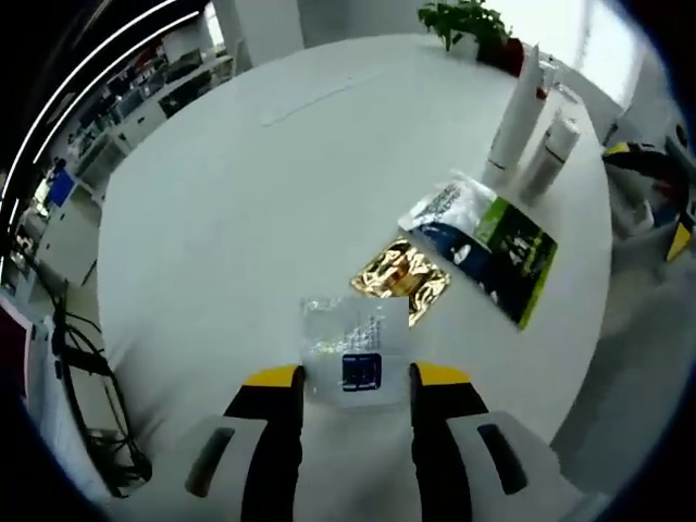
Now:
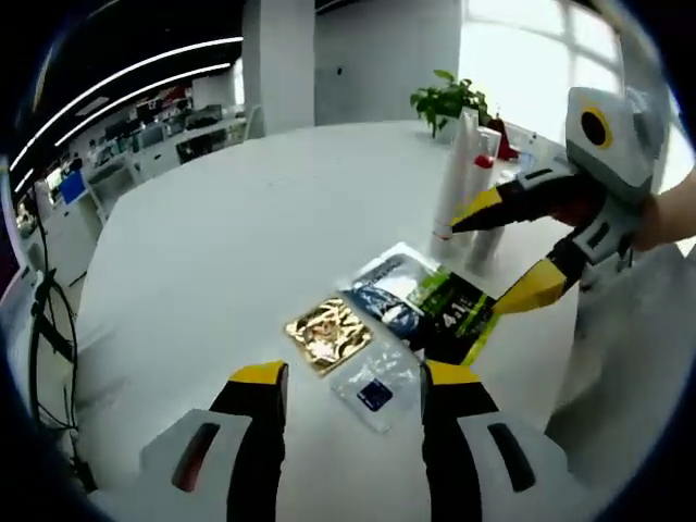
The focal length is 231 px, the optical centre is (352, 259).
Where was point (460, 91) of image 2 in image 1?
[474, 9]
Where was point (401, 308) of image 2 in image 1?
[470, 246]
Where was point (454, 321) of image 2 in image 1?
[519, 259]
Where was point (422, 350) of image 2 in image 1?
[494, 293]
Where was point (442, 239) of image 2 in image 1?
[498, 168]
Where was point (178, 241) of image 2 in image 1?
[191, 201]
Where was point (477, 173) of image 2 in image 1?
[537, 104]
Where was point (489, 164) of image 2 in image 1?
[545, 95]
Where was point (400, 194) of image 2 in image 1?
[435, 112]
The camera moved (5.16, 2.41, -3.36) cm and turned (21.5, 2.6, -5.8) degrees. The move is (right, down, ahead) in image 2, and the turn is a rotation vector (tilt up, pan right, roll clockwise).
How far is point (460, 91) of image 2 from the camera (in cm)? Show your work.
In image 1: (474, 9)
Lens distortion: too large to triangulate
Depth by eye ≈ 70.5 cm
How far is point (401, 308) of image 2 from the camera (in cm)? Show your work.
In image 1: (470, 246)
Lens distortion: too large to triangulate
Depth by eye ≈ 22.8 cm
